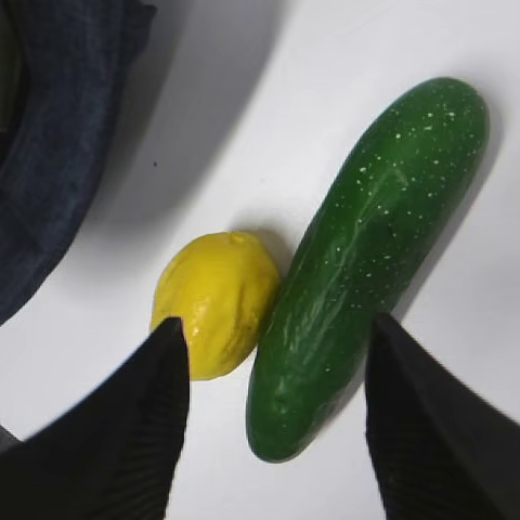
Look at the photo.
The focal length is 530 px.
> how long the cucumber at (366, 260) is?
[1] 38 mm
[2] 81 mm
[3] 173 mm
[3]
